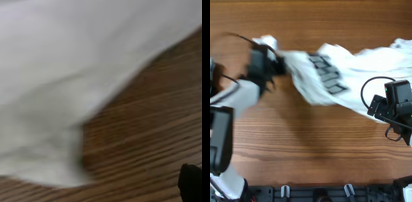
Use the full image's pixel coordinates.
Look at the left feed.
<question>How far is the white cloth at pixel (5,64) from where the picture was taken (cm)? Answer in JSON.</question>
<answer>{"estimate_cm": 17.4}</answer>
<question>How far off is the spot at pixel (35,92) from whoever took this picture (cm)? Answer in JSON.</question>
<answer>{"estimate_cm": 17.5}</answer>
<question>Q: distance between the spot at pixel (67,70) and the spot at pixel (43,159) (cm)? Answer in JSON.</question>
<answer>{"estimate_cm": 7.7}</answer>
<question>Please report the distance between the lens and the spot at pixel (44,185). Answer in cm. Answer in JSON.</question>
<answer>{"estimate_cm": 17.5}</answer>
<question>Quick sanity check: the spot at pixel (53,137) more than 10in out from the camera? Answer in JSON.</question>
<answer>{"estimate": false}</answer>
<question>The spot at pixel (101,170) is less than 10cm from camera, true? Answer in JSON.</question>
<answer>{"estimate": false}</answer>
